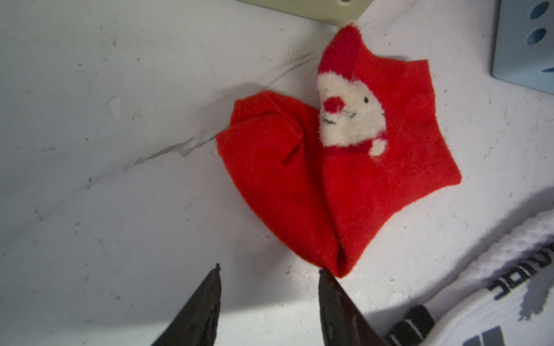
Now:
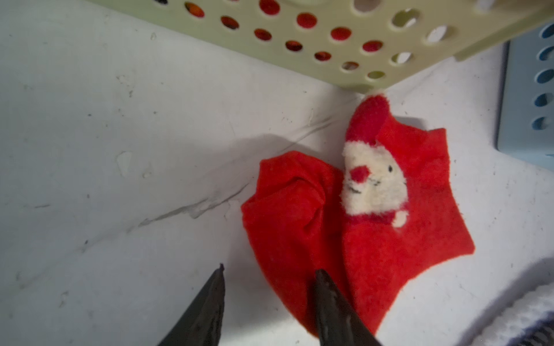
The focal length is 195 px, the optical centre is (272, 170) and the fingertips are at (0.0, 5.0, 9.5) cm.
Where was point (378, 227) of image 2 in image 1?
[356, 157]
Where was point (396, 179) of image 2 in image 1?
[373, 110]
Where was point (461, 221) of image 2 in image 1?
[447, 152]
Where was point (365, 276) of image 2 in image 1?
[347, 206]
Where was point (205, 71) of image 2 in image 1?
[182, 15]
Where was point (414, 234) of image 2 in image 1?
[394, 164]
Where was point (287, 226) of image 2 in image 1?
[265, 159]
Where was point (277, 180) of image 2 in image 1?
[252, 116]
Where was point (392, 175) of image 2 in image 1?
[368, 106]
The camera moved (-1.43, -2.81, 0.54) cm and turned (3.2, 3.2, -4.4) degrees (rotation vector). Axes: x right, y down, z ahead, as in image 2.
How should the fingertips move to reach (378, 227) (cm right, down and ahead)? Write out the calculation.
Match in image 1: (356, 157)
Lens distortion: small, but non-square pixels can throw off triangulation
Depth by eye ≈ 9.6 cm
Right of the camera ≈ 5.2 cm
Down from the camera ≈ 2.6 cm
Offset = (right, down, depth) - fingertips = (5.2, 2.6, 9.6) - (0.0, 5.0, 9.5) = (5.2, -2.4, 0.1) cm
Between the fingers? no
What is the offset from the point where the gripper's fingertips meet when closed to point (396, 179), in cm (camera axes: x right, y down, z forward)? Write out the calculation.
Match in image 1: (373, 110)
Lens distortion: small
Corrected for the turn = (373, 110) rotated by (-3.2, -3.2, 4.4) degrees = (362, 130)
Disparity in y = 130 - 179 = -49 px
Pixels from centre = 130 - 170 = -40 px
Depth = (focal length · move down - pixels from centre · move ahead) / disparity = (195 · (-2.81) - (-40) · 0.54) / (-49) = (-547.95 - (-21.6)) / (-49) = -526.35 / (-49) = 10.7 cm
Right of the camera = (x - centre x) · depth / focal length = (396 - 272) · 10.7 / 195 = 6.8 cm
Down from the camera = (y - centre y) · depth / focal length = (179 - 170) · 10.7 / 195 = 0.5 cm
Offset = (right, down, depth) - fingertips = (6.8, 0.5, 10.7) - (0.0, 5.0, 9.5) = (6.8, -4.5, 1.2) cm
Between the fingers? no
